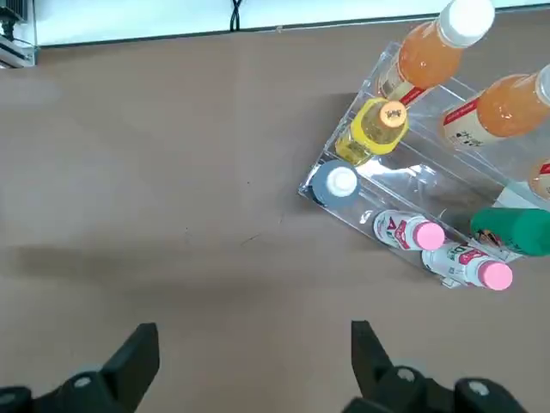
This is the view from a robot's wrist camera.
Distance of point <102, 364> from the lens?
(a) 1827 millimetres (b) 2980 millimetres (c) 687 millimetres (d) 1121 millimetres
(c) 687 millimetres
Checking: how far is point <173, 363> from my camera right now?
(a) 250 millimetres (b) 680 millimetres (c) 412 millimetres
(b) 680 millimetres
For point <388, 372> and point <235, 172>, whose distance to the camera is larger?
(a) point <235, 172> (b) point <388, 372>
(a) point <235, 172>
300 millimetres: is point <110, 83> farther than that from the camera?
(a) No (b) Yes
(b) Yes
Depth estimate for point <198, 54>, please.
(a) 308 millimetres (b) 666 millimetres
(b) 666 millimetres
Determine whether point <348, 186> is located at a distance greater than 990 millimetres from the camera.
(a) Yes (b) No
(b) No
